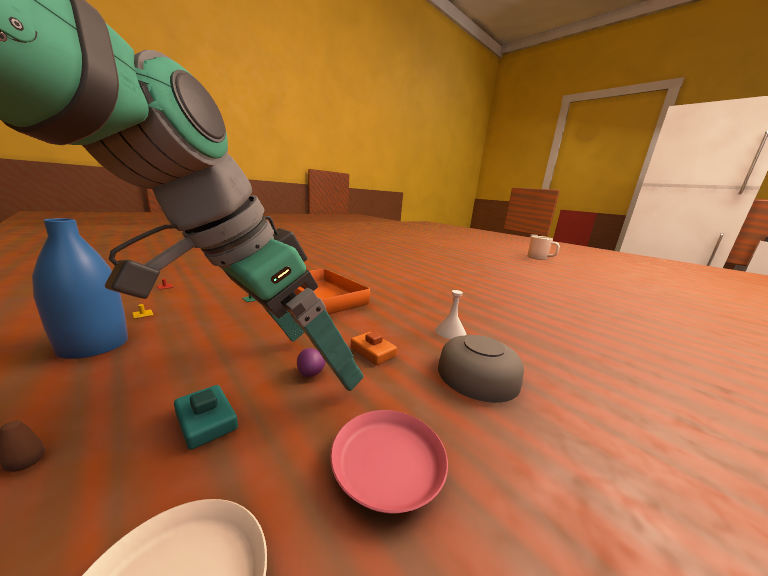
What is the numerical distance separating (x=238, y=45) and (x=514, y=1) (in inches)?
115.10

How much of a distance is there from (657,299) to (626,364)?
21.39 inches

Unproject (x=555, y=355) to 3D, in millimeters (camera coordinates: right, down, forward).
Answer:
(279, 110, 469)

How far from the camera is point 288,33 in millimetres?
2175

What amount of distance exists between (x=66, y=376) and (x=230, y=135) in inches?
89.62

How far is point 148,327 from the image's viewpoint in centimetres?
45.3

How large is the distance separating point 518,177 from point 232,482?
4637 millimetres

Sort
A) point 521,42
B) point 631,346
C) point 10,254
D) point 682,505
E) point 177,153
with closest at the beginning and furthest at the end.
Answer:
point 177,153
point 682,505
point 631,346
point 10,254
point 521,42

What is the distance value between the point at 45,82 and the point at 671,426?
0.583 metres

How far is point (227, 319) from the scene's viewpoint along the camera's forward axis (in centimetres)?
50.0

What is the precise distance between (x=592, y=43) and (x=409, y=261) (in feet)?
13.543

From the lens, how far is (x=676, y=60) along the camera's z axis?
282.2cm

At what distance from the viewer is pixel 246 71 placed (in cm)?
206.3

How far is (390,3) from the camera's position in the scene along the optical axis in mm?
2666

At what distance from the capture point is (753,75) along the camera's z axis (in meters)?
2.517

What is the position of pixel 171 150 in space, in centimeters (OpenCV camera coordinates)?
(-14.1, -9.1, 19.2)

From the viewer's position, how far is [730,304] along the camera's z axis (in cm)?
83.3

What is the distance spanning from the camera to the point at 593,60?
3.268 m

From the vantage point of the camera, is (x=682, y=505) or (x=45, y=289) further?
(x=45, y=289)

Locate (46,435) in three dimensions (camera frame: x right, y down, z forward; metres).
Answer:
(-0.302, 0.132, 0.259)

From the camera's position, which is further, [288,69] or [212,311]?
[288,69]

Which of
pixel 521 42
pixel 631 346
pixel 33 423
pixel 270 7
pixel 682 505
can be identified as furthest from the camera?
pixel 521 42
